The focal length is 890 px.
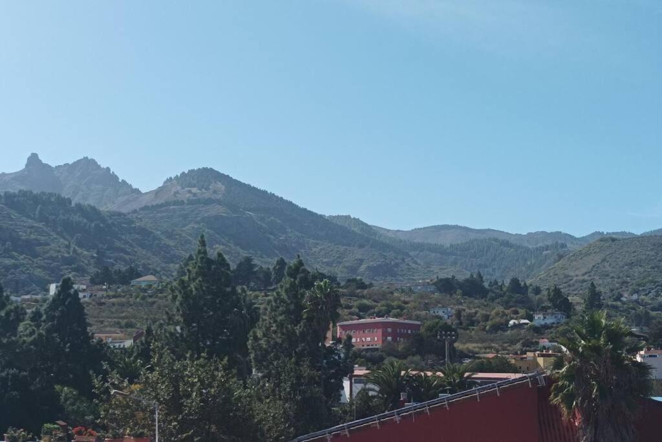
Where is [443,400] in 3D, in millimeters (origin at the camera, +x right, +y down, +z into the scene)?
(4985, 7960, 39594)

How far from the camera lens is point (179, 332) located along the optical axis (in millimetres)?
69688

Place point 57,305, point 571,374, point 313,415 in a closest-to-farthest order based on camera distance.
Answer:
point 571,374
point 313,415
point 57,305

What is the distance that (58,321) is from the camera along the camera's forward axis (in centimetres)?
7612

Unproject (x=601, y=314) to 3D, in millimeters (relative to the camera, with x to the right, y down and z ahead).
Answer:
(11855, 4079, 39031)

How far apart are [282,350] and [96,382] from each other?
24.2 meters

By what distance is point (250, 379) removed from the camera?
2564 inches

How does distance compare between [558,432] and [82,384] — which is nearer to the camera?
[558,432]

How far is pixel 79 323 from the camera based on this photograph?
7706 centimetres

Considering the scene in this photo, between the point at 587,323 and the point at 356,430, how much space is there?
11105 mm

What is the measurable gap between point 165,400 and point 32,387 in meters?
32.4

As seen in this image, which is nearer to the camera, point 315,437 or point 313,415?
point 315,437

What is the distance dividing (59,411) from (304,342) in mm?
19139

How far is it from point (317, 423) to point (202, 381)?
22869mm

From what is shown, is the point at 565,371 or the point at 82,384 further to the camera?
the point at 82,384

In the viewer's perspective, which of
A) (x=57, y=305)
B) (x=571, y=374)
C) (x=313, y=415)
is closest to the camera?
(x=571, y=374)

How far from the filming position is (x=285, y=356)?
66125mm

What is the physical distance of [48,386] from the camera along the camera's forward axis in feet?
227

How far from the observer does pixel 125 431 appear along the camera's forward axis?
4044 centimetres

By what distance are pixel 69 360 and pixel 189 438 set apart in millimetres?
37486

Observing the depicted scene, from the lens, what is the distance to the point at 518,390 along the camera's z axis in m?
39.6

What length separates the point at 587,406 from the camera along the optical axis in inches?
1449

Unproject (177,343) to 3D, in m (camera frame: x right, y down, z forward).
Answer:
(-11.88, 9.46, 68.94)
